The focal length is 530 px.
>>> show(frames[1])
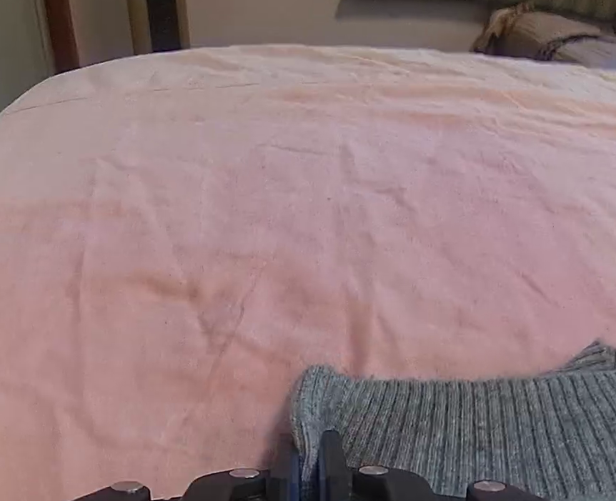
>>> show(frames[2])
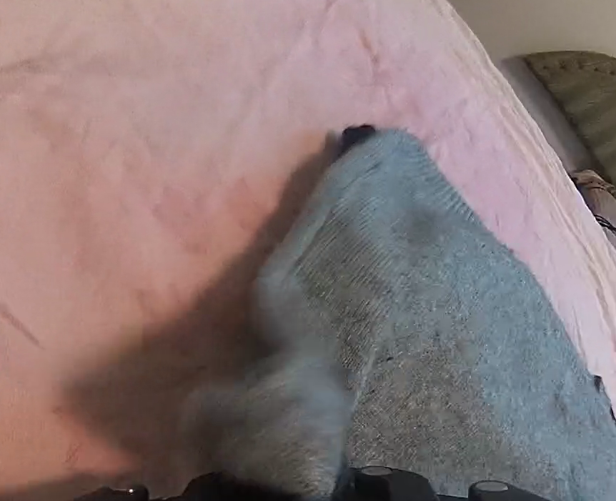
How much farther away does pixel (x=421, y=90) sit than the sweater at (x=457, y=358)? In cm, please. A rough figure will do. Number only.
23
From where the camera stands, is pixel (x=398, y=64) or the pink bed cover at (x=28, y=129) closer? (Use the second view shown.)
pink bed cover at (x=28, y=129)
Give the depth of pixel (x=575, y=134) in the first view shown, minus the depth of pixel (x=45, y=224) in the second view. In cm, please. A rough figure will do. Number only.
27
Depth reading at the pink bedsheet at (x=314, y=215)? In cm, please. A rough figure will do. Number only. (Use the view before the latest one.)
28
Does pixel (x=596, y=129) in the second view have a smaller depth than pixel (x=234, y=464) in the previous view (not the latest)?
no
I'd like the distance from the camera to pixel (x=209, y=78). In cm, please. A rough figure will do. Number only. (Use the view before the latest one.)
51
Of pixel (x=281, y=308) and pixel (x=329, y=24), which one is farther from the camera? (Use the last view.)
pixel (x=329, y=24)
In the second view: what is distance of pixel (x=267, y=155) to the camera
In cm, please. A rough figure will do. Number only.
23
